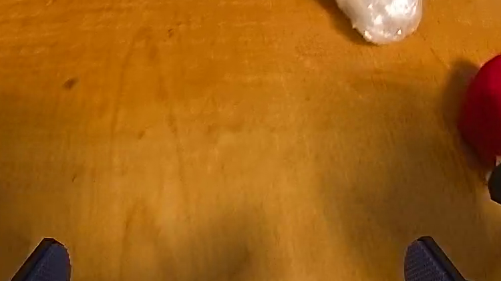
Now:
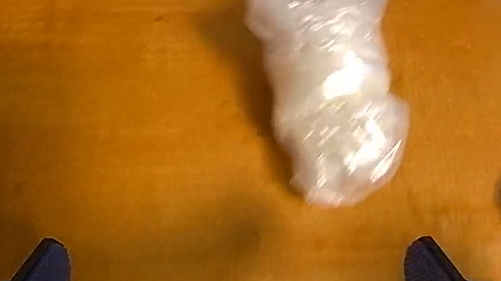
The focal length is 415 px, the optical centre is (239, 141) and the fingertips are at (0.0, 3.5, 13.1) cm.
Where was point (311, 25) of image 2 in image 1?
out of view
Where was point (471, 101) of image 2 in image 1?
[466, 3]
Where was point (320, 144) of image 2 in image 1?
out of view
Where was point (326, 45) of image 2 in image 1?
out of view
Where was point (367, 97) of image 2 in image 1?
out of view
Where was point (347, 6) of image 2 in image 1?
out of view
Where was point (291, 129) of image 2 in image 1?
out of view
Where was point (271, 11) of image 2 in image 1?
out of view
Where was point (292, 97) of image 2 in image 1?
out of view
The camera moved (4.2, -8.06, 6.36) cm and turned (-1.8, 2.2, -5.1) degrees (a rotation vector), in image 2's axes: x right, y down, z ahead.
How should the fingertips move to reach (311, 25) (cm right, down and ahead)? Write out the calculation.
In image 1: out of view, so can't triangulate
Depth ≈ 15.7 cm
Right of the camera ≈ 2.8 cm
Down from the camera ≈ -4.6 cm
From the fingertips = (right, down, depth) - fingertips = (2.8, -4.6, 15.7) - (0.0, 3.5, 13.1) = (2.8, -8.1, 2.6) cm
Between the fingers? no
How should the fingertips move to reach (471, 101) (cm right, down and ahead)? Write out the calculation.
In image 1: (466, 3)
Lens distortion: too large to triangulate
Depth ≈ 23.0 cm
Right of the camera ≈ 14.5 cm
Down from the camera ≈ -2.5 cm
From the fingertips = (right, down, depth) - fingertips = (14.5, -2.5, 23.0) - (0.0, 3.5, 13.1) = (14.5, -6.0, 9.9) cm
Between the fingers? no
